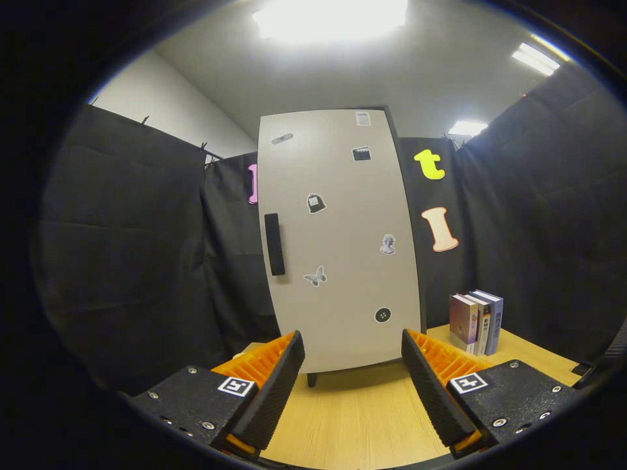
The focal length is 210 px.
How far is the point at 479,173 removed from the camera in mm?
1013

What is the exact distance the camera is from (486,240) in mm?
964

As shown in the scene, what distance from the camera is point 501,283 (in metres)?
0.796

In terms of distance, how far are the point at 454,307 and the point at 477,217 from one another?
2.561 feet

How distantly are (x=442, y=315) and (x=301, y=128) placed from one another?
125.0 cm

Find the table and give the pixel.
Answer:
(355, 418)

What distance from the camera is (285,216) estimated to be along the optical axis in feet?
1.247

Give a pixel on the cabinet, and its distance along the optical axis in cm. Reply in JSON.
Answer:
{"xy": [336, 241], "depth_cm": 37.3}

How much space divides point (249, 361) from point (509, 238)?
124.1 cm

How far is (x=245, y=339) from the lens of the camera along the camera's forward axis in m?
1.004

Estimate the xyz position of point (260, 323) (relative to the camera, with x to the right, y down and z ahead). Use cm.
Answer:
(-29.2, 51.5, 100.5)

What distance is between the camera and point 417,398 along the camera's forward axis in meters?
0.323

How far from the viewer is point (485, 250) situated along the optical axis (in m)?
0.951

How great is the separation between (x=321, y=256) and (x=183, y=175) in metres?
1.259

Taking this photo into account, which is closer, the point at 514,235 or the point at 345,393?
the point at 345,393

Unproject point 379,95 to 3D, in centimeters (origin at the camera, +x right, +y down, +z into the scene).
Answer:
(63.9, -183.3, 184.7)

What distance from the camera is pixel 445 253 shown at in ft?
3.539

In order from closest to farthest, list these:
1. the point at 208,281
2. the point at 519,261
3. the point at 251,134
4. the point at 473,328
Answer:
the point at 473,328, the point at 519,261, the point at 208,281, the point at 251,134

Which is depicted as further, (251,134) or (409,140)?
(251,134)
